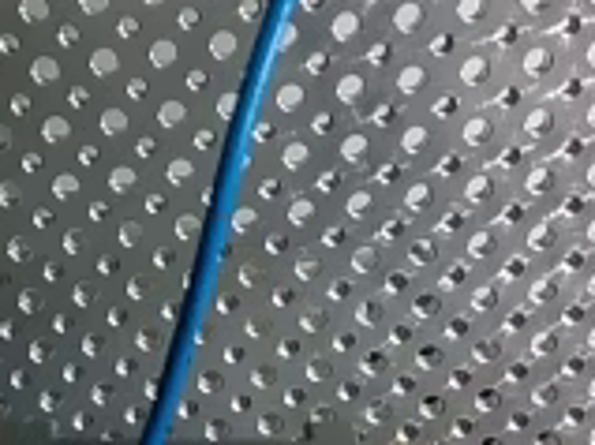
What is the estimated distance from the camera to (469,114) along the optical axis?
0.39m

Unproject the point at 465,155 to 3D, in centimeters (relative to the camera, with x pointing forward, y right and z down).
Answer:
(39.3, 5.6, -2.2)

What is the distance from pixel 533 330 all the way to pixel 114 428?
0.16 metres

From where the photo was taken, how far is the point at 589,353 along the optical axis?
1.372 feet

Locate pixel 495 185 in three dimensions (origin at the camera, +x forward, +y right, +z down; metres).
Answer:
(0.397, 0.067, -0.012)

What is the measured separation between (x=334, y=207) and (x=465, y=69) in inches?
2.43

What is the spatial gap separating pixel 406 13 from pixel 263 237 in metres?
0.09

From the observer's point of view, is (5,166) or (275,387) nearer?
(5,166)

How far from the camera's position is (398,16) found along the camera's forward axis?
0.38 meters

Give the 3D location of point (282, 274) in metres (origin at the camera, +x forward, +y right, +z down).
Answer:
(0.401, -0.005, 0.018)

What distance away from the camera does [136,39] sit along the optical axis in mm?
374

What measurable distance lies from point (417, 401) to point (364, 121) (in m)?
0.11

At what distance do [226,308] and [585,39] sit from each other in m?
0.15

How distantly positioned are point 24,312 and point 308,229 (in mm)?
106

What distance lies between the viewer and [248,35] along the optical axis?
14.82 inches

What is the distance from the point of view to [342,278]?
403 mm

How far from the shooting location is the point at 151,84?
378 millimetres

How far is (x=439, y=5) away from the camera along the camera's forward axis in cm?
37.9

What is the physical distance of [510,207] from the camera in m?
0.40
